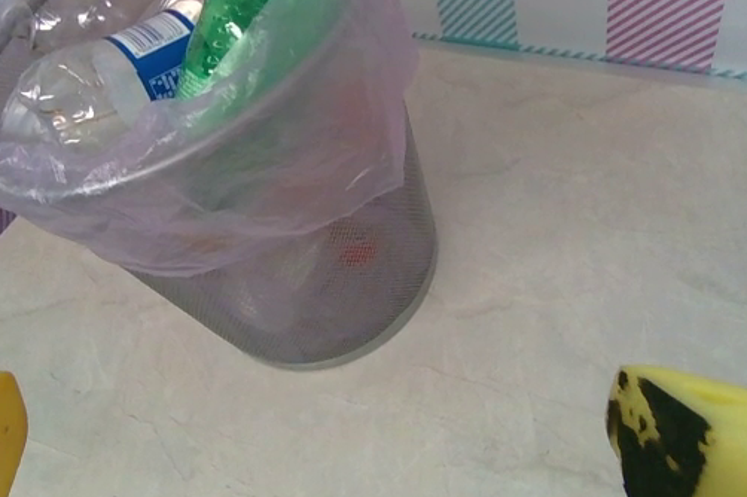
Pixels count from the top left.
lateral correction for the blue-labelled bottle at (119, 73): 9.2 centimeters left
